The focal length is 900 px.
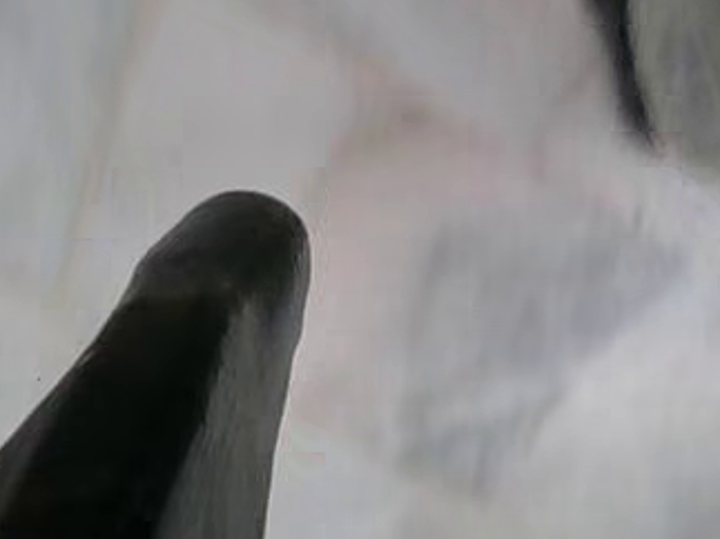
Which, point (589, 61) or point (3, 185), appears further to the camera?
point (3, 185)

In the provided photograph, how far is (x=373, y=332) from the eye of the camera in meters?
0.625

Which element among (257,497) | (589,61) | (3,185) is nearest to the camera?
(257,497)

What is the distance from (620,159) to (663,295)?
0.098 m

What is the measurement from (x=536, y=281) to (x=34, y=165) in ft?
1.116

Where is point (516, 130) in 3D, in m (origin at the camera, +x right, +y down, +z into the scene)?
(0.100, -0.090, 0.571)

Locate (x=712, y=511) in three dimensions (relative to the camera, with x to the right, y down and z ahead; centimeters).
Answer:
(25.1, 17.3, 63.5)

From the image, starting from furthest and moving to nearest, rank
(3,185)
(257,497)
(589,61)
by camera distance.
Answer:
(3,185) > (589,61) > (257,497)

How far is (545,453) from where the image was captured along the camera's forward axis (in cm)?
63.8

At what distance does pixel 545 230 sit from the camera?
589 mm

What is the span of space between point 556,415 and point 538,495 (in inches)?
2.52

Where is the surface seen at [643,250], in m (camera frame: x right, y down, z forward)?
(0.187, -0.012, 0.585)

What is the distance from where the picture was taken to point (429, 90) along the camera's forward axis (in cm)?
57.0

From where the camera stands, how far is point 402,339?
62.4 centimetres

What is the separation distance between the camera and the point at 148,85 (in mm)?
592

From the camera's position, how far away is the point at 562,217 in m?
0.585

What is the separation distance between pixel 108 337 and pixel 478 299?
543 millimetres

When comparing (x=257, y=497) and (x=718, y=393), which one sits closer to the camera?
(x=257, y=497)

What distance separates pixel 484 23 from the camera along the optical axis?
0.553m

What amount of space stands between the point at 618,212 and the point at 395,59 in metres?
0.176

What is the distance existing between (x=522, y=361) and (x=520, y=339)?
0.054 ft

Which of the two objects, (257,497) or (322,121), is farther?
(322,121)

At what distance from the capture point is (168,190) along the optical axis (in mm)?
613
